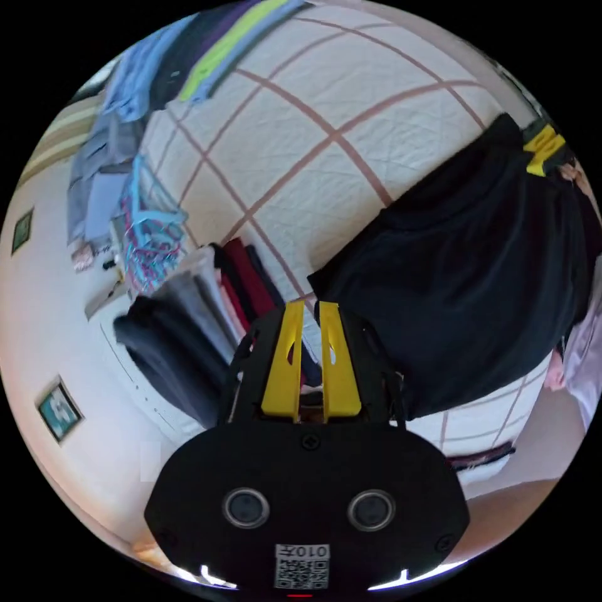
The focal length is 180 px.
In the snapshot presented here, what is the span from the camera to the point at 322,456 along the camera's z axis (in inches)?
1.69

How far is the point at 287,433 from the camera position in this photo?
5.0 cm

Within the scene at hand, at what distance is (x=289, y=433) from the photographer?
50mm

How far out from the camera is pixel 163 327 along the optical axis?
20.3 centimetres

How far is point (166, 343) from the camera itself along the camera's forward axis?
8.01 inches

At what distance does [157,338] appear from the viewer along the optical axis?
0.644ft

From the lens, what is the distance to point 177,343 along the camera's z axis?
0.213m
